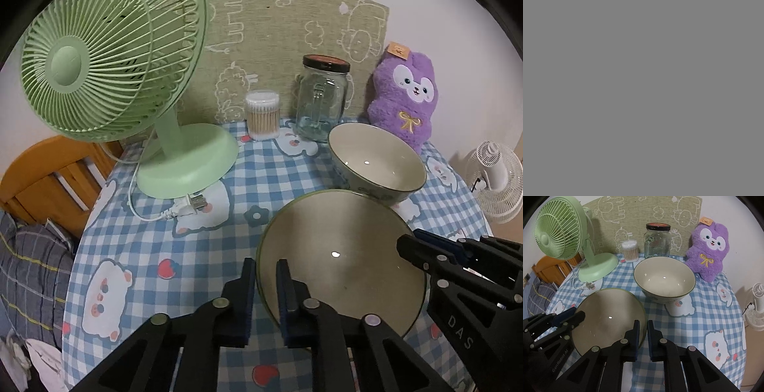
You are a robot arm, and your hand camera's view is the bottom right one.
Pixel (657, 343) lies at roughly 3.1 in from the camera.
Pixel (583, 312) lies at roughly 5.5 in from the camera.
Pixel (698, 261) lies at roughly 8.8 in from the camera.
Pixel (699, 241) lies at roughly 7.8 in from the camera.
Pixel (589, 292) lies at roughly 9.7 in from the camera.
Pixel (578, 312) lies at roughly 5.0 in from the camera.
